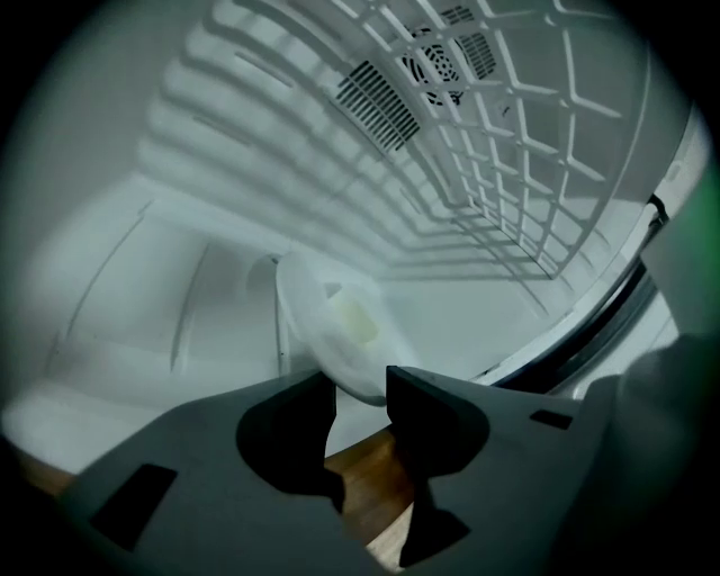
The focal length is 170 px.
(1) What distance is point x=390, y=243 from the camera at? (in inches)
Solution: 10.3 in
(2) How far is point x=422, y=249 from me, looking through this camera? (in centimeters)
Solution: 26.1 cm
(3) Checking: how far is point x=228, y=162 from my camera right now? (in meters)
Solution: 0.111 m
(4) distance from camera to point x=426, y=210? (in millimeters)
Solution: 234 mm
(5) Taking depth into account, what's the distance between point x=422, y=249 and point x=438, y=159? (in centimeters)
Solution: 13.3 cm
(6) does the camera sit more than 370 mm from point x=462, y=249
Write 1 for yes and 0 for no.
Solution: 0
